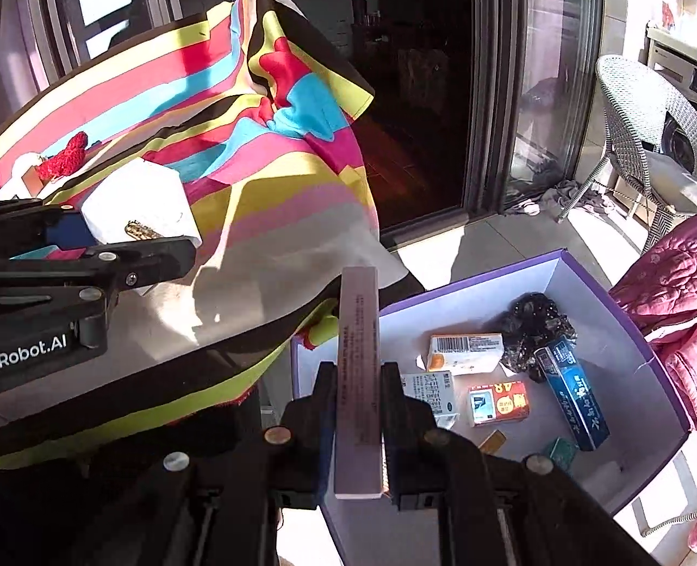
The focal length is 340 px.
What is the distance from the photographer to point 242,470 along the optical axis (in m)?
0.065

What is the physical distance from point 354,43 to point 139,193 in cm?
412.7

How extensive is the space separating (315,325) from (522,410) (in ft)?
0.718

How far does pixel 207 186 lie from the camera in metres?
0.229

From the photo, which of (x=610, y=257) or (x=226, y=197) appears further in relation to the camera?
(x=610, y=257)

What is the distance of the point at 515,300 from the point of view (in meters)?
0.350

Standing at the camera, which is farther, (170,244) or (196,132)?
(196,132)

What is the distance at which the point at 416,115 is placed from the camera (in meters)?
1.956

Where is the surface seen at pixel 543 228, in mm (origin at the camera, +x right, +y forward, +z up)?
(760, 1141, 217)

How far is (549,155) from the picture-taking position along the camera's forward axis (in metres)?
1.262

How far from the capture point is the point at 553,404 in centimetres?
29.4

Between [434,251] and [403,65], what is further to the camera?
[403,65]

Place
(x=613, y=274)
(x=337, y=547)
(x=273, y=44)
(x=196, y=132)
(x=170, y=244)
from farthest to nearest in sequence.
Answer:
(x=613, y=274)
(x=196, y=132)
(x=273, y=44)
(x=337, y=547)
(x=170, y=244)

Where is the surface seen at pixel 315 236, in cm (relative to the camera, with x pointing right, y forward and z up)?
(-1.8, 17.8, 2.5)

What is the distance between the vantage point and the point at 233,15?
1.351 ft

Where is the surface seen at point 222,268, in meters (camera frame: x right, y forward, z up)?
(-0.068, 0.171, 0.008)

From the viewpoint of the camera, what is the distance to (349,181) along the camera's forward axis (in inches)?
9.97

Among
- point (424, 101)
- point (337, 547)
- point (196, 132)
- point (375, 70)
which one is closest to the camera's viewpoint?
point (337, 547)

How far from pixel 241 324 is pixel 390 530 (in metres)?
0.220

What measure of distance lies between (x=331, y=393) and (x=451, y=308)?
0.240 m

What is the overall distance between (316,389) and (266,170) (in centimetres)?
17.3

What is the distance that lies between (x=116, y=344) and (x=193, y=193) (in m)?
0.125

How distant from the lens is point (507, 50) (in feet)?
2.435
